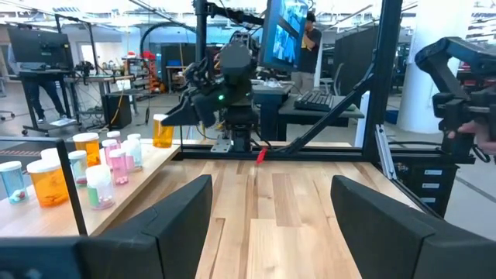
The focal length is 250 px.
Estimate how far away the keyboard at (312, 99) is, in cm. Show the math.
Physical size ≈ 16.5 cm
Opposite edges: (296, 98), (332, 101)
Size in the image = √((332 − 296)² + (101 − 98)²) = 36 px
Depth = focal length × physical size / size in the image = 250 × 16.5 / 36 = 114.6 cm
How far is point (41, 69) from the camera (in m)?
3.43
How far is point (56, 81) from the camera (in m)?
3.68
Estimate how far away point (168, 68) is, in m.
4.18
